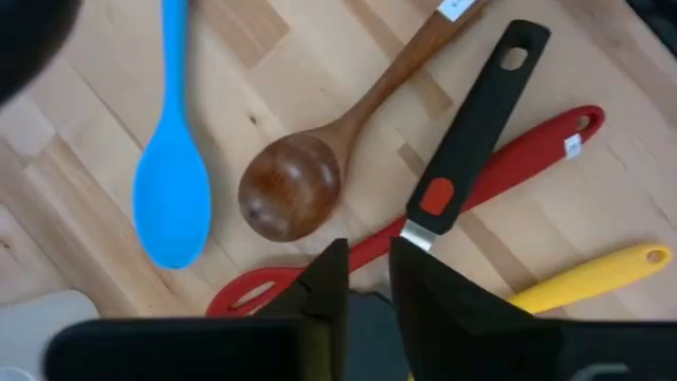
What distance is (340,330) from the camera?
6.5 centimetres

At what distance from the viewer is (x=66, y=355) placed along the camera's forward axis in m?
0.04

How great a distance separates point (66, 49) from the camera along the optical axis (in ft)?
0.80

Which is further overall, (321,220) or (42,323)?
(42,323)

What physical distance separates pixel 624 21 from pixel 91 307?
398 mm

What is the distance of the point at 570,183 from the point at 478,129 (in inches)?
2.80

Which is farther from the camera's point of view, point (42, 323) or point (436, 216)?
point (42, 323)

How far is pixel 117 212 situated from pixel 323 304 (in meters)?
0.25

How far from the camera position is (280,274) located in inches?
8.63

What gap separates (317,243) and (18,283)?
252mm

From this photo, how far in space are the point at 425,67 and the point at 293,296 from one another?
177 millimetres

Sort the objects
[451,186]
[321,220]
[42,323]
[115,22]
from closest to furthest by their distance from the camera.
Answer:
[451,186], [321,220], [115,22], [42,323]

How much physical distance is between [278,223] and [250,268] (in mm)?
53

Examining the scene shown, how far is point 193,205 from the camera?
8.64 inches

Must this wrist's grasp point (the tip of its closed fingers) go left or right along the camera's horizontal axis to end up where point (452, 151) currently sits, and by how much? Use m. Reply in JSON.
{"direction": "right", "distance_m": 0.048}

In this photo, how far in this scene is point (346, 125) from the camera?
20.9 centimetres

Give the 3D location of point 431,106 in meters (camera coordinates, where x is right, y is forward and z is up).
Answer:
(0.054, 0.206, 0.052)

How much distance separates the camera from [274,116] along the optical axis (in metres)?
0.22

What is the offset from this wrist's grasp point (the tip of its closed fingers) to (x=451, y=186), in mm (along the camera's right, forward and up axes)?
(48, 70, 23)

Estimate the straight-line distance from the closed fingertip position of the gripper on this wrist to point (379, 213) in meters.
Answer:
0.11

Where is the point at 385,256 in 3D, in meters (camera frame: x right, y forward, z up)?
(0.029, 0.220, -0.040)

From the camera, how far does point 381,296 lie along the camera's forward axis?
0.711ft

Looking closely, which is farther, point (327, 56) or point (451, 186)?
point (327, 56)

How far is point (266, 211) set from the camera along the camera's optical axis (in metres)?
0.20

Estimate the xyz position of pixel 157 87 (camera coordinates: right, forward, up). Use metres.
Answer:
(-0.126, 0.234, 0.073)

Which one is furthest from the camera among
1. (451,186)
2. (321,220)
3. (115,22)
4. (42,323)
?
(42,323)

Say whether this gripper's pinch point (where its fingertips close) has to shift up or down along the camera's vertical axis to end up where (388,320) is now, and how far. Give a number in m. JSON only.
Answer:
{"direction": "down", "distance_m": 0.058}
